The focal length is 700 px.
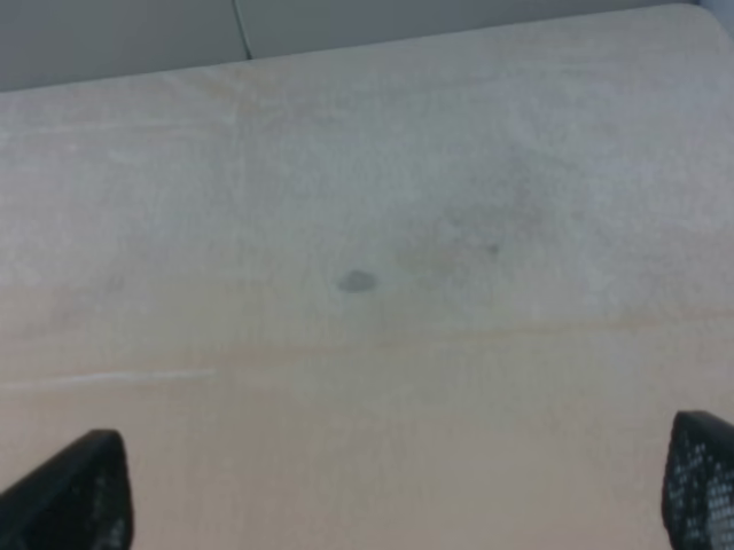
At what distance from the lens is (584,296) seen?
0.443m

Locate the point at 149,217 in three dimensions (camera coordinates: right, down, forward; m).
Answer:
(-0.166, -0.045, 0.531)

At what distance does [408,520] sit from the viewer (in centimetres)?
36.1

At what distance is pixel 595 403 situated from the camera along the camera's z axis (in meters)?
0.393

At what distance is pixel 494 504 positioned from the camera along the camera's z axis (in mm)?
362

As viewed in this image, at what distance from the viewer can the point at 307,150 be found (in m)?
0.567

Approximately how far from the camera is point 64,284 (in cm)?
49.3

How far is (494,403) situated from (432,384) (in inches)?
1.47

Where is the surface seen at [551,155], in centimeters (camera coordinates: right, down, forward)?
(13.9, -9.3, 53.6)

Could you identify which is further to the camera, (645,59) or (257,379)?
(645,59)

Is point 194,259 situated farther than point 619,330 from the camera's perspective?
Yes

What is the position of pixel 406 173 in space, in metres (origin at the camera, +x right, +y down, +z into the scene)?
(0.029, -0.079, 0.537)

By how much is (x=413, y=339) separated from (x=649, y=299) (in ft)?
0.488

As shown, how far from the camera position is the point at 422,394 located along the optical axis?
1.336ft

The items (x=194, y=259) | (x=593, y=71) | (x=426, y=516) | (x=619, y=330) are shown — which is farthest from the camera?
(x=593, y=71)

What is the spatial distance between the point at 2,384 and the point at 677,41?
59.9 centimetres

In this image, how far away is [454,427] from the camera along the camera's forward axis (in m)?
0.392

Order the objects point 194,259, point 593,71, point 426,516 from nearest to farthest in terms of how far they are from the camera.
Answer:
point 426,516, point 194,259, point 593,71

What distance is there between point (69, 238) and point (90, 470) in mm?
470

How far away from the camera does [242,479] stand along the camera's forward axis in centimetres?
38.4

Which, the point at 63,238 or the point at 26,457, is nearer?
the point at 26,457

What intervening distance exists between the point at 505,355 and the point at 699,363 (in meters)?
0.108

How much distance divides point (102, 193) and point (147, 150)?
56 millimetres
